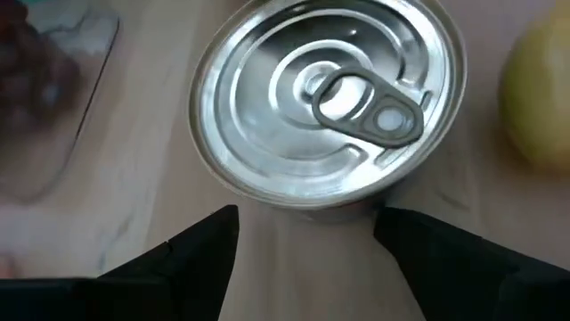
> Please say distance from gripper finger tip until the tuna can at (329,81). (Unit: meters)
0.049 meters
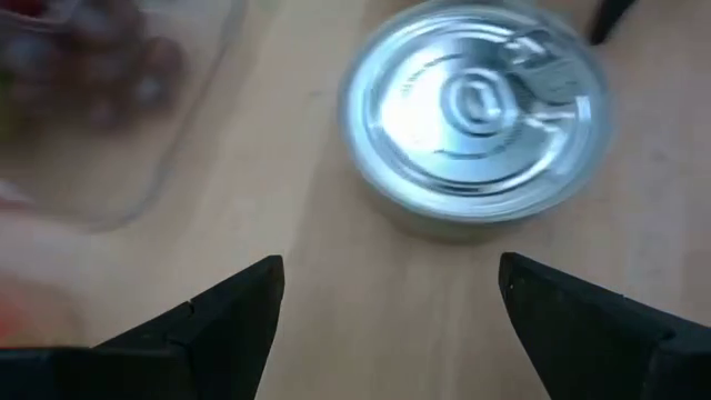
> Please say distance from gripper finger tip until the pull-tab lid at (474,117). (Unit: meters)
0.054 meters
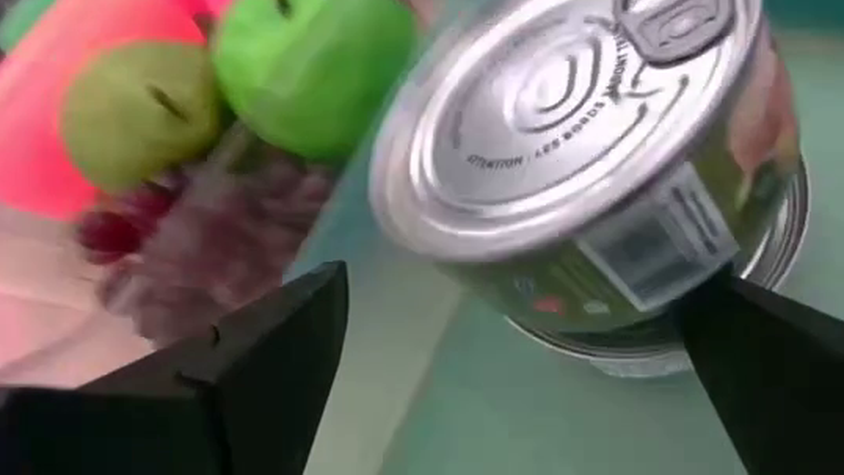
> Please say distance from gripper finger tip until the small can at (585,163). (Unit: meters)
0.038 meters
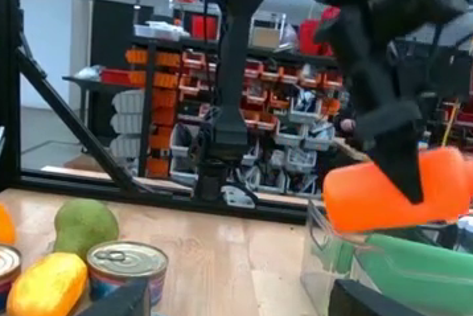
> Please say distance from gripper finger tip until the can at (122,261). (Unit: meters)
0.346 meters
